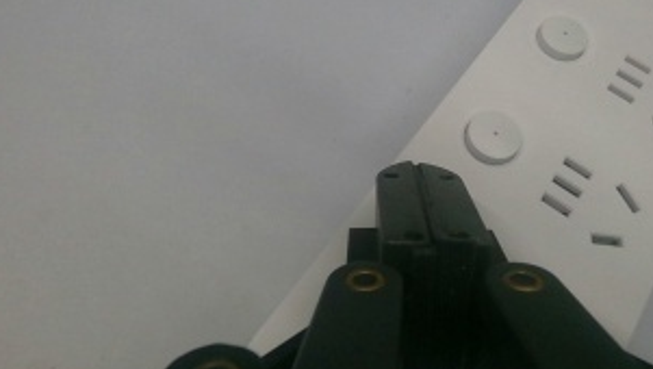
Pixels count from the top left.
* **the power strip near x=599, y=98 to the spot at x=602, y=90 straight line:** 0.3 cm
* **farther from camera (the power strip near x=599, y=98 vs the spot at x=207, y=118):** the spot at x=207, y=118
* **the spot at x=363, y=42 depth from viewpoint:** 17.6 cm
